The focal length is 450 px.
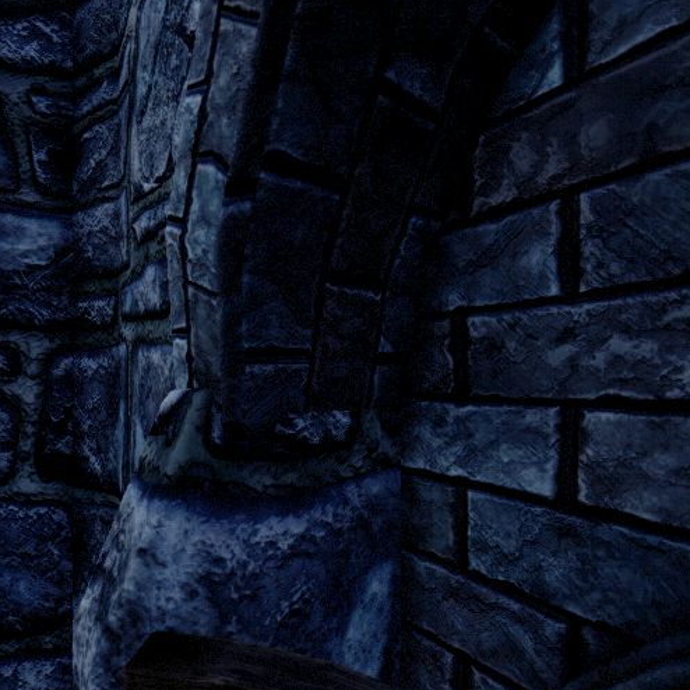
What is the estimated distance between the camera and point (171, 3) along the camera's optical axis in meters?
1.36

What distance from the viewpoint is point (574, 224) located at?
0.78m

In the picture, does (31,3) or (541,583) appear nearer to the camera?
(541,583)

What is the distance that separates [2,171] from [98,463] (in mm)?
1271

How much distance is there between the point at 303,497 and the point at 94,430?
4.46 feet

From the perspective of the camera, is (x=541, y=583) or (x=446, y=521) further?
(x=446, y=521)

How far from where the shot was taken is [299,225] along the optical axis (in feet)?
2.73

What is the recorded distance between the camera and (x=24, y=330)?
1.95 m

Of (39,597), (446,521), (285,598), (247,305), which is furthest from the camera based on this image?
(39,597)

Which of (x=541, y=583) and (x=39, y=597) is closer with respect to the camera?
(x=541, y=583)

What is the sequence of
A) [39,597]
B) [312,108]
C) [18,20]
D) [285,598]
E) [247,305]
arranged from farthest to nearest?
[18,20] → [39,597] → [285,598] → [247,305] → [312,108]

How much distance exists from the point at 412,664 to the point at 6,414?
186 cm

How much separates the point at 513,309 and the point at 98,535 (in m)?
1.87

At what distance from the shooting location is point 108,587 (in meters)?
0.85

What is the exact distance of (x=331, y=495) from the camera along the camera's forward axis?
37.9 inches

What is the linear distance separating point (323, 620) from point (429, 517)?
1.06 ft

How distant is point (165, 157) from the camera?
1.37 m

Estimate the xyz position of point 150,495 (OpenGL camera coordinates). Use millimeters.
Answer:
(-370, -290, -857)

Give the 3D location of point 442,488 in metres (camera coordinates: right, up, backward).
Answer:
(0.22, -0.33, -0.99)

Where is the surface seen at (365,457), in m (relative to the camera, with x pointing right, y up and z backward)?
(0.05, -0.27, -1.03)

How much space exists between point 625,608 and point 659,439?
0.93 ft

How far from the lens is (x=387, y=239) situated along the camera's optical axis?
954 mm

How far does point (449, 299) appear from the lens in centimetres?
100
